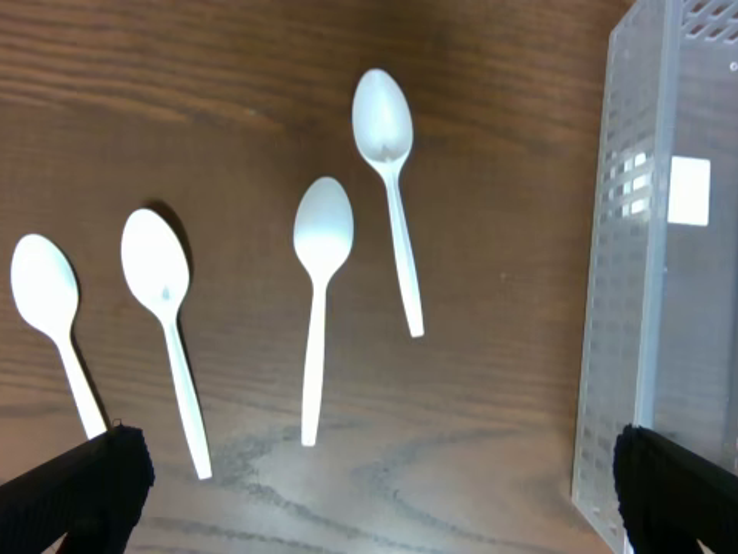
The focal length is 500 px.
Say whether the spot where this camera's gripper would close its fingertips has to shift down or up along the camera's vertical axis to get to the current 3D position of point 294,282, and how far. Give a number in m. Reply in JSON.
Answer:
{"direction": "up", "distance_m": 0.031}

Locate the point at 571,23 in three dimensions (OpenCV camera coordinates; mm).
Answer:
(137, -172, 335)

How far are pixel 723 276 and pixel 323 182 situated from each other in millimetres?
275

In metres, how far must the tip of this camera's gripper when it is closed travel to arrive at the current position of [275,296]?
0.231

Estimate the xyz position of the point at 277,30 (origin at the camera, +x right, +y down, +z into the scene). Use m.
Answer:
(-0.059, -0.161, 0.325)

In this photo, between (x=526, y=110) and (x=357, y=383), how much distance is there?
0.695 ft

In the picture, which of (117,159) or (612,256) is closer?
(612,256)

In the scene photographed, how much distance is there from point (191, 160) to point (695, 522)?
12.38 inches

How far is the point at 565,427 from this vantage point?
32.3 cm

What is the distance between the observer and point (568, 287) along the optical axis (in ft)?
1.074

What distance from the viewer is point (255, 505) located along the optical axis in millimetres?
312

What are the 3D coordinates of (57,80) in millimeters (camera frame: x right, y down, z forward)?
(-197, -124, 316)

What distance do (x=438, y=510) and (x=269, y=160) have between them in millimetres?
248

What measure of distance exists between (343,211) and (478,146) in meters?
0.099

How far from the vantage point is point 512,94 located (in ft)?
1.085

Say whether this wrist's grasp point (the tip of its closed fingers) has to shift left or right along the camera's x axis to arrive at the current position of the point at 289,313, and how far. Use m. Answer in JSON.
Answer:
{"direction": "left", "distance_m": 0.050}

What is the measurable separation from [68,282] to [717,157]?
43.2cm

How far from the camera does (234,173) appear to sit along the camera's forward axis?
1.048 ft

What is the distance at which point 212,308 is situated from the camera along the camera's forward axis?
31.6 centimetres

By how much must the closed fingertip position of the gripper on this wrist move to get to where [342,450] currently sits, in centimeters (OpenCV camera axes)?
(-1.7, 7.6, 22.1)

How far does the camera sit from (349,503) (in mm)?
315

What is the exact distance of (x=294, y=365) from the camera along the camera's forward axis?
0.317 meters

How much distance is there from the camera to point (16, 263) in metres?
0.307

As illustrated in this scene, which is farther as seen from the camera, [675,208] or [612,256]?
[675,208]
